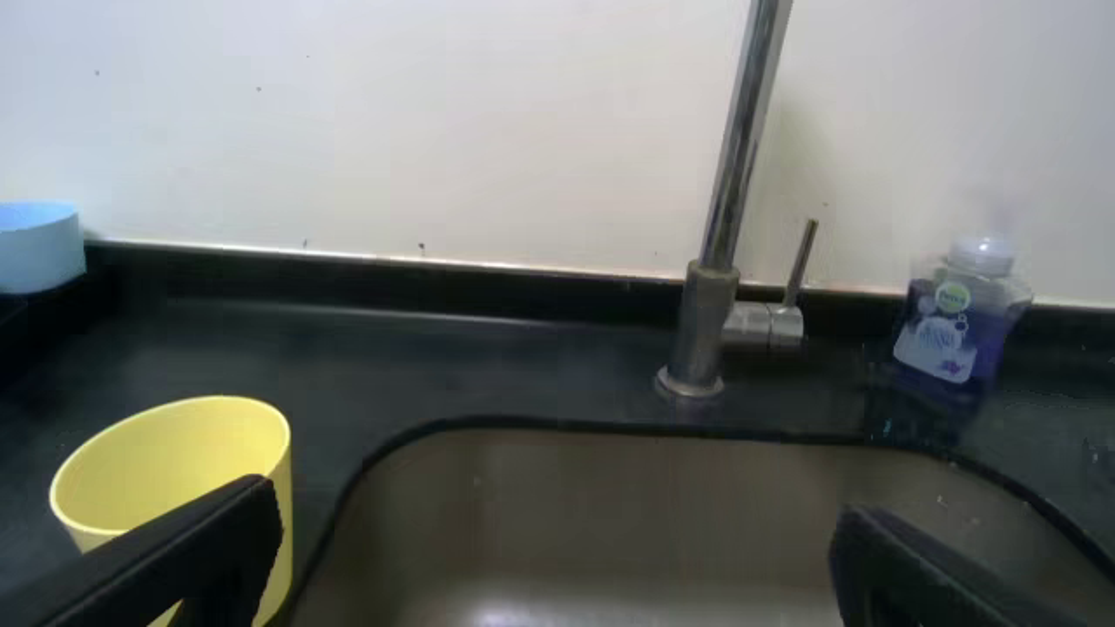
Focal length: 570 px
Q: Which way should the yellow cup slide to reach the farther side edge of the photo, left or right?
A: right
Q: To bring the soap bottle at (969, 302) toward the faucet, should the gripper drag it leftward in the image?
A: yes
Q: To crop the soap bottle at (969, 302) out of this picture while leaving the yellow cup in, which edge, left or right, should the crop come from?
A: right
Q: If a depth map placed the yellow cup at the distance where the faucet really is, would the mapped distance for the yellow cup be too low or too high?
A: too high
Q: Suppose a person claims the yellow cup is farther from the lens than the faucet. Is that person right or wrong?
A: wrong
